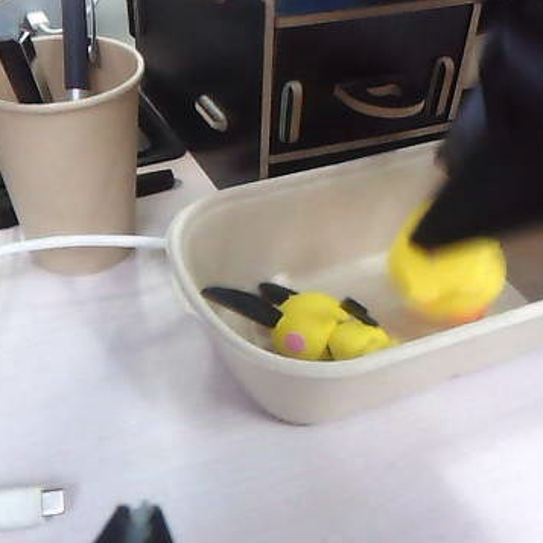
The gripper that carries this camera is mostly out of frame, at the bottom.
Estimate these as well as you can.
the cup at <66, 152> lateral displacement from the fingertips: left by 5 cm
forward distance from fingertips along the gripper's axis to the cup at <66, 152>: 20 cm
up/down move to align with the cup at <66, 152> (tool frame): down by 2 cm
